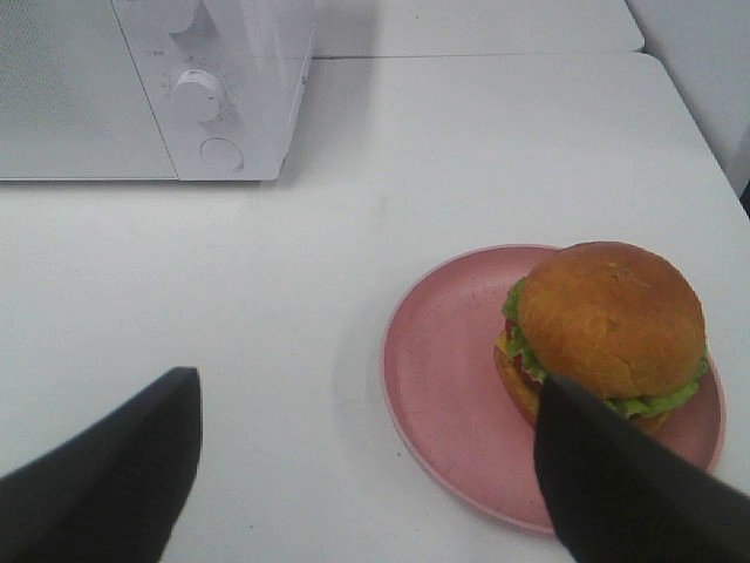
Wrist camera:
- If every pixel's x is replaced by the image width minus x, which side of the burger does the round button at pixel (x=219, y=153) land on, left or right?
A: right B: left
- A
- For which would a laser rangefinder at the camera measure a longer light flight time: the round button at pixel (x=219, y=153) or the burger?
A: the burger B: the round button
- B
- Which way should the burger slide to reach the farther side edge of the photo, left or right?
A: left B: right
- A
- Would the microwave at pixel (x=121, y=88) be on the left or right hand side of a person facing the camera head-on?
A: left B: right
- B
- Working up from the photo's lower edge, would the round button at pixel (x=219, y=153) be met sooner than the burger?
A: no B: yes
- A
- Which side edge of the image, left or right, would the round button at pixel (x=219, y=153) reach if pushed sideways along the longest route out?
A: left B: right
- B
